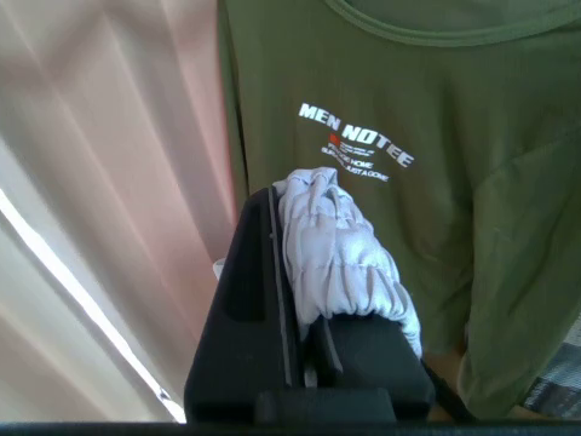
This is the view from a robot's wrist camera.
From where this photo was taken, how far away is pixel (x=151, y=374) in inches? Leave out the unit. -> 28.9
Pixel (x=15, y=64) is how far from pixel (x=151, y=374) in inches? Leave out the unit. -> 23.0
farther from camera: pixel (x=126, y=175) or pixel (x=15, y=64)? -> pixel (x=126, y=175)
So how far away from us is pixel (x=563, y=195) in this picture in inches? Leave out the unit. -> 13.9
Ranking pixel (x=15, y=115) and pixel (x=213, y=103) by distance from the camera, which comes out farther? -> pixel (x=213, y=103)
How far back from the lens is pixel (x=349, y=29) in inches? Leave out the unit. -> 14.2
